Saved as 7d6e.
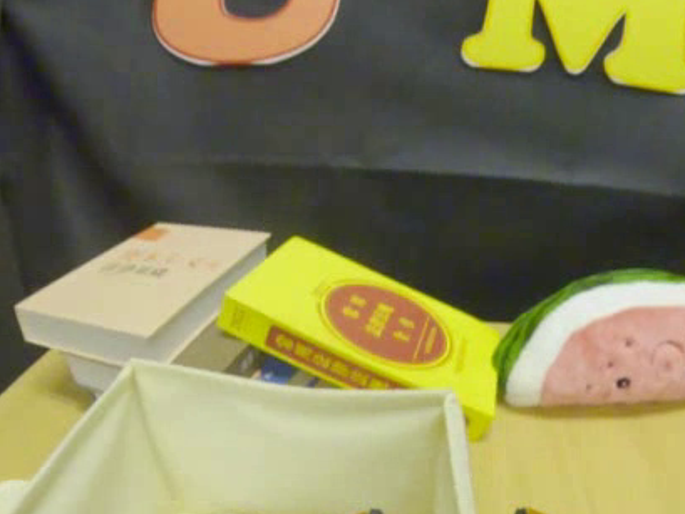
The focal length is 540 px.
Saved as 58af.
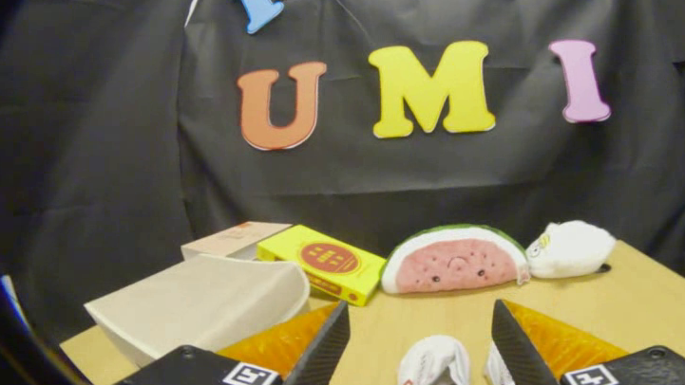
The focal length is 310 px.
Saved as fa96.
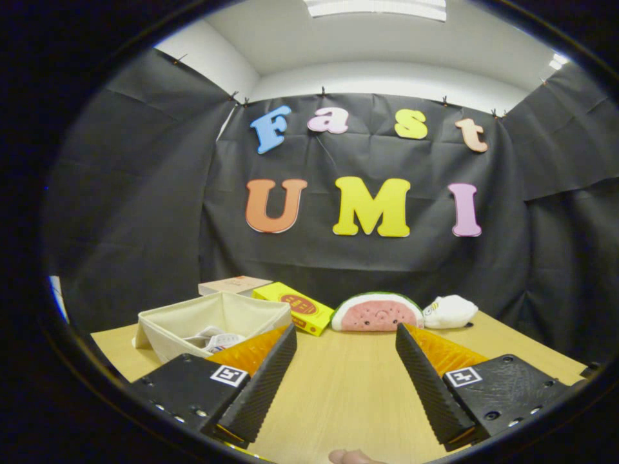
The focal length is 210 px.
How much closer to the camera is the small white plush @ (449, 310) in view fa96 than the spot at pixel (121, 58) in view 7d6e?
26.1 centimetres

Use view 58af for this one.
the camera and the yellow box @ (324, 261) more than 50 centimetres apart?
yes

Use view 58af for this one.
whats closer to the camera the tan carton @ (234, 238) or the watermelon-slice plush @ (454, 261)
the watermelon-slice plush

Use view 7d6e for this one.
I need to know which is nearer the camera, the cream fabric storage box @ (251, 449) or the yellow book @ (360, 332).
the cream fabric storage box

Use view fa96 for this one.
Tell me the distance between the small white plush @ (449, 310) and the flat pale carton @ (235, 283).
75.1 centimetres

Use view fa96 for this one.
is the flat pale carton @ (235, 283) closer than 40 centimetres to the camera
no

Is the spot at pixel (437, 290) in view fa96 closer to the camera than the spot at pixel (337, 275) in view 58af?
no

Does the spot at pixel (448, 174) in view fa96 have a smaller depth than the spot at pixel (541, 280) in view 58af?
no

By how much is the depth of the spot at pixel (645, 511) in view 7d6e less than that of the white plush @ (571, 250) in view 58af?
12.1 centimetres

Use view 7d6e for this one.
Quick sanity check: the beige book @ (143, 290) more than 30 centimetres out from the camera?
yes

